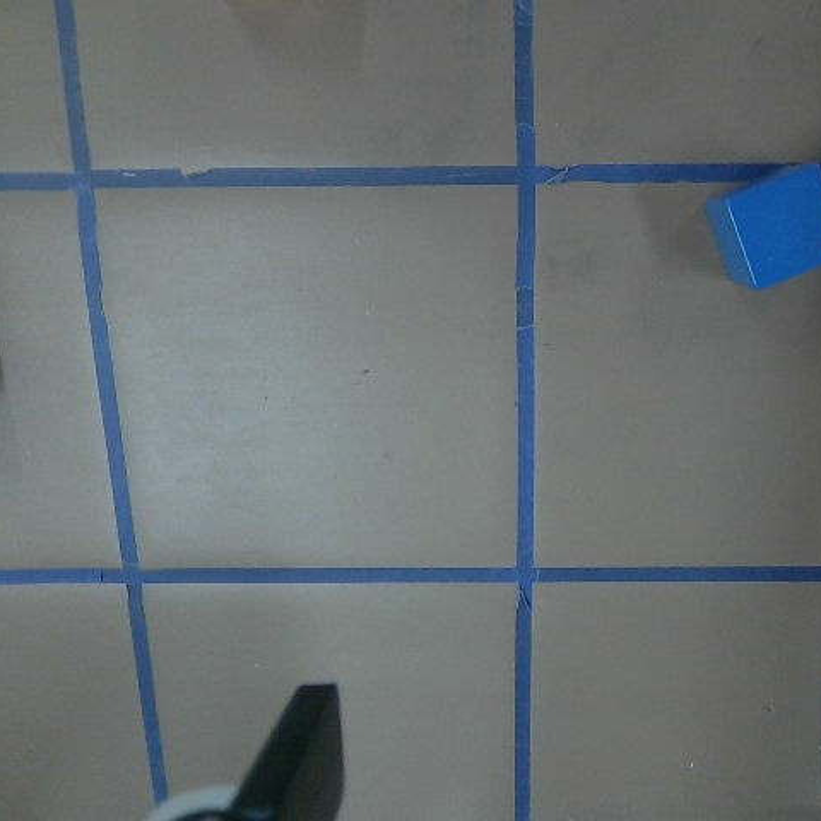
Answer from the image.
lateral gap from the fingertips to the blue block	Right: 11.5 cm.
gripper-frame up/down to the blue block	Up: 12.0 cm.
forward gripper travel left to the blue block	25.0 cm.
